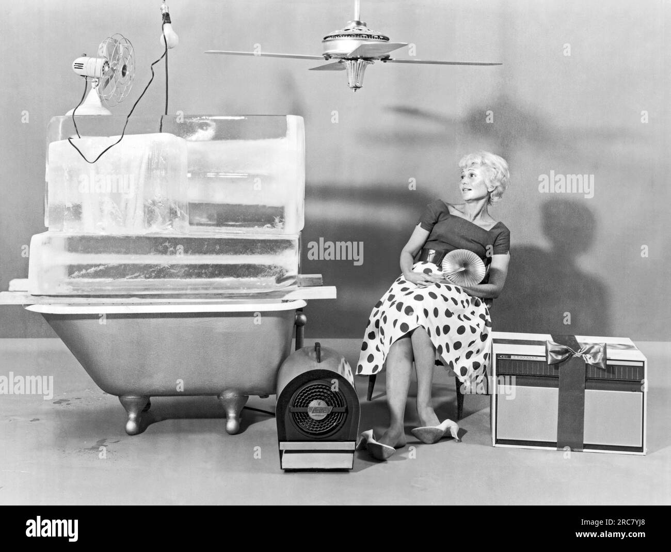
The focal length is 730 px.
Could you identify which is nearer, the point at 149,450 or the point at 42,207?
the point at 149,450

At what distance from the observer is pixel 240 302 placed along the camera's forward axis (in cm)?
267

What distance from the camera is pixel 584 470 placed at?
8.45 ft

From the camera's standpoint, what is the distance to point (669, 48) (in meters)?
4.29

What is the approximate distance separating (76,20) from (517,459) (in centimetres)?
349

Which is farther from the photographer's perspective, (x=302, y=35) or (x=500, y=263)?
(x=302, y=35)

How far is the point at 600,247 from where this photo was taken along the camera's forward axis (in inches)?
174

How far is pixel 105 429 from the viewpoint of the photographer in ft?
9.76

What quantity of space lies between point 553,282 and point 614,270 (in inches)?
14.9

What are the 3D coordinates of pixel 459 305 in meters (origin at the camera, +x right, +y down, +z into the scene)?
(0.50, 0.12, 2.93)

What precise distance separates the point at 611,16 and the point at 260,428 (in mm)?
3157

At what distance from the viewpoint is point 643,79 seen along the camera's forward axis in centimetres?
430

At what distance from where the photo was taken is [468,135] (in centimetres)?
439

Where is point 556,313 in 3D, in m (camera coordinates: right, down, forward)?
(1.35, 0.23, 4.44)

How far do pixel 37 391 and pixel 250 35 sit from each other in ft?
7.64

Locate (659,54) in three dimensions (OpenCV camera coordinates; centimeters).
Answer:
(191, -130, 429)

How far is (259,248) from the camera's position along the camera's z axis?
2768 mm

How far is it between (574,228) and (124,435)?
9.48 ft

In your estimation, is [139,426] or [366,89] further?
[366,89]

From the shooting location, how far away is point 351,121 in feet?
14.4

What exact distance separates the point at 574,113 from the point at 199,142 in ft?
8.07
